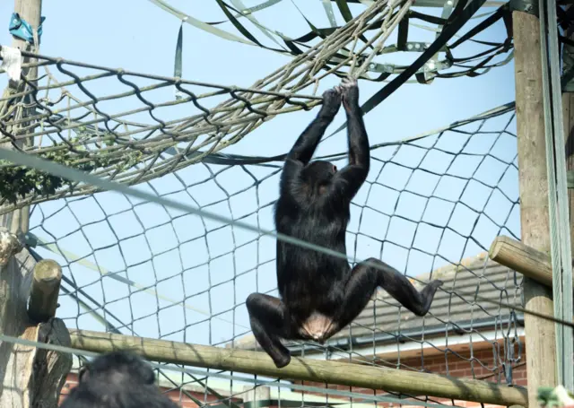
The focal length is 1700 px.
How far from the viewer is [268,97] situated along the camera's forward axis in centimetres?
823

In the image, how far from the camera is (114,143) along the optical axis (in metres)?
8.55

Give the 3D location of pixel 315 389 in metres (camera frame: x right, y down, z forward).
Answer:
(0.12, 0.78, 7.14)

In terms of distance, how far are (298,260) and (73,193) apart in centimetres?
127

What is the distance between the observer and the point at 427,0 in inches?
388

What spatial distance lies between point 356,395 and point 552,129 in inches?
89.9

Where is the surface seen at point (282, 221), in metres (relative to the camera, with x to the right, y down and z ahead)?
(-0.02, 0.10, 9.47)

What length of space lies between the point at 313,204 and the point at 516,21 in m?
1.51

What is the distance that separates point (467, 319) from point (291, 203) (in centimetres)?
590

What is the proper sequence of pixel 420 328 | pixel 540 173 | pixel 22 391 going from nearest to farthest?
pixel 22 391, pixel 540 173, pixel 420 328

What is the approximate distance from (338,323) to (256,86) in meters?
1.57

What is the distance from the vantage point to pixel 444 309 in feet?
55.5

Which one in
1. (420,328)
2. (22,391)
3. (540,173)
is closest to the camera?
(22,391)

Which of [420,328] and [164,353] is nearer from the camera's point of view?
[164,353]

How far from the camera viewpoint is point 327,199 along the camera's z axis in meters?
9.28

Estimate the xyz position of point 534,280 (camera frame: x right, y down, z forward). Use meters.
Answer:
(1.26, 0.39, 8.64)

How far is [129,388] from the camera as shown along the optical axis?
5379 millimetres

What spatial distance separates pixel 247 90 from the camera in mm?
7609

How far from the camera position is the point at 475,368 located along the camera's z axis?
16016mm

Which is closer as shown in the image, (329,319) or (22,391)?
(22,391)

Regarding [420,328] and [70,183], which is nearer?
[70,183]

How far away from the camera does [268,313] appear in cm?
908

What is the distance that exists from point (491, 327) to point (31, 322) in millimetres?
7333
